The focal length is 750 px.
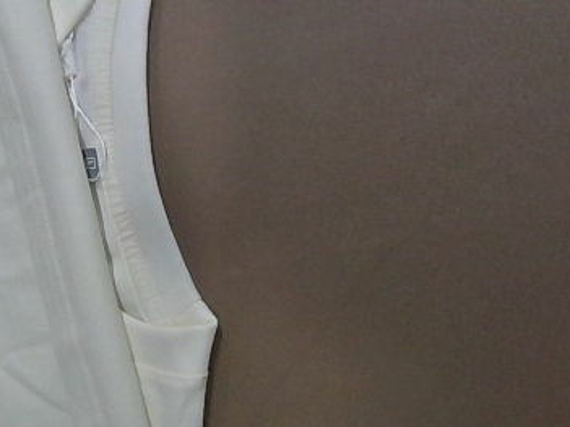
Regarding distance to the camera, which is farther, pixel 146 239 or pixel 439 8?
pixel 146 239

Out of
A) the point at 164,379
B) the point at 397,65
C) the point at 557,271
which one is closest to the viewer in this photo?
the point at 557,271

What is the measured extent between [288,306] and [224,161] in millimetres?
67

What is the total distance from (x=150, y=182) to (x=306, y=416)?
0.394 ft

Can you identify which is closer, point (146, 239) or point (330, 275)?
point (330, 275)

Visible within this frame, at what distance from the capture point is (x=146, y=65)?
332mm

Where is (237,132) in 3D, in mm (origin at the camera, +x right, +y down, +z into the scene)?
(-20, -34, 316)

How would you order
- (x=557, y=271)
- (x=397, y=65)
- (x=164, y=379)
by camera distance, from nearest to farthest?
(x=557, y=271), (x=397, y=65), (x=164, y=379)

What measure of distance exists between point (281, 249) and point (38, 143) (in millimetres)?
129

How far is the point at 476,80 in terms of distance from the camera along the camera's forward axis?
0.926 feet

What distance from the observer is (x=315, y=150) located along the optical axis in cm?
30.3

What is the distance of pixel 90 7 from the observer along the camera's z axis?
340 mm

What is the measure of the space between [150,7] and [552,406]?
23.0 cm

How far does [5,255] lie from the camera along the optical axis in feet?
1.168

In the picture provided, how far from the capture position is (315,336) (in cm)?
30.1

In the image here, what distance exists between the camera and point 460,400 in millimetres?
281

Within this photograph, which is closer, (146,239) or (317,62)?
(317,62)

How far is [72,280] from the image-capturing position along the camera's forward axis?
33.9 cm

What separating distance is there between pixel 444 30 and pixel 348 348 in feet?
0.415

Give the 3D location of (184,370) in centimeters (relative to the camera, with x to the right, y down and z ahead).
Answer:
(-4.3, 6.8, 31.8)

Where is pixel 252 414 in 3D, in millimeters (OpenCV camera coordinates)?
(-14, 84, 310)

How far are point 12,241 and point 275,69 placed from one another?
153 mm

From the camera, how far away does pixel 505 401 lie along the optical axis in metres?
0.275
